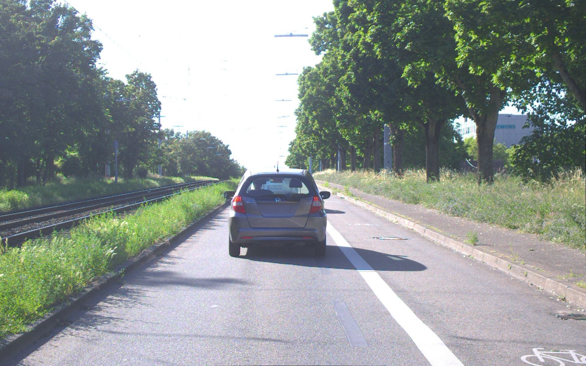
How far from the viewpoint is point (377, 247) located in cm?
1985

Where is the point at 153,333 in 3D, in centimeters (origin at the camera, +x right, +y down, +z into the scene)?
(-123, 138, 941)

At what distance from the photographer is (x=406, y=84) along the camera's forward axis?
42148 mm

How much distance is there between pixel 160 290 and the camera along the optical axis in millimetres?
12702

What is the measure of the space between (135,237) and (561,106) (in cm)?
2831

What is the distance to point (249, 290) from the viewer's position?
1272cm

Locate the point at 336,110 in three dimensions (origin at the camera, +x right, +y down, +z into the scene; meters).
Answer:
(2.95, -4.43, 67.86)

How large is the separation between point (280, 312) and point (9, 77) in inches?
2132

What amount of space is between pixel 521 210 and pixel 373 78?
20.9 m

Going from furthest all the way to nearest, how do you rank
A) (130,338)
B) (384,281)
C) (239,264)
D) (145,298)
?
(239,264), (384,281), (145,298), (130,338)

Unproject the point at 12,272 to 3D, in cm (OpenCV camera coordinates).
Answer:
(-282, 93, 1060)

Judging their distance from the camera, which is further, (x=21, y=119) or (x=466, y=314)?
(x=21, y=119)

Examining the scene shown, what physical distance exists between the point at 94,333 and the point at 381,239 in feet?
42.1

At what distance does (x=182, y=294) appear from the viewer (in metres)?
12.4

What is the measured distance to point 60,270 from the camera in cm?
1071

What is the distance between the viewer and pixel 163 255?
58.1 ft

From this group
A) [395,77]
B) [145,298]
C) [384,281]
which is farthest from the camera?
[395,77]

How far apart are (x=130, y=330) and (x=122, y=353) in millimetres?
1423

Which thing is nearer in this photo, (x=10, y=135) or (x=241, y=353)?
(x=241, y=353)

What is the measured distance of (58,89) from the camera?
6441cm

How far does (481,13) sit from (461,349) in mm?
13596

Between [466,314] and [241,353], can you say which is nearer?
[241,353]

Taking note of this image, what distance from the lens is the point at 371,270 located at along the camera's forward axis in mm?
15348
